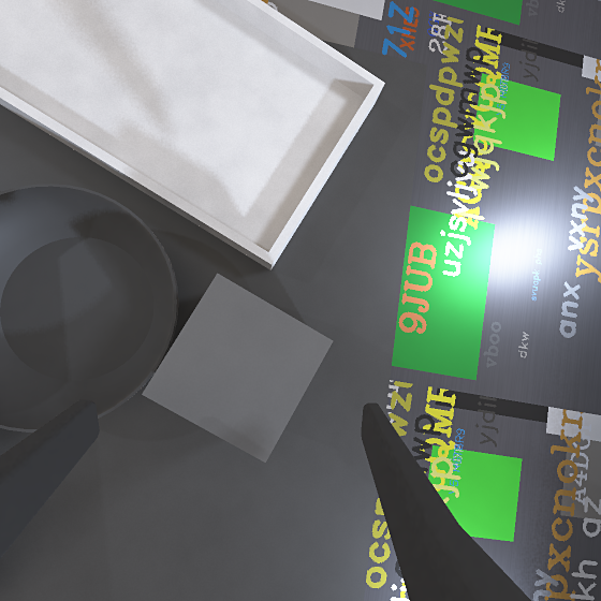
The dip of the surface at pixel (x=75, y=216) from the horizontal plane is 45 degrees.
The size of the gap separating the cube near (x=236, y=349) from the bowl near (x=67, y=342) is 6 mm.
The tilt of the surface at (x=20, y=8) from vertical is 90 degrees.
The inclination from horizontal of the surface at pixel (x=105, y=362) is 0 degrees.
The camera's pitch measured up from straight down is 8 degrees.
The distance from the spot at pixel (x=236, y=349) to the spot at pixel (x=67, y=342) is 114 mm.
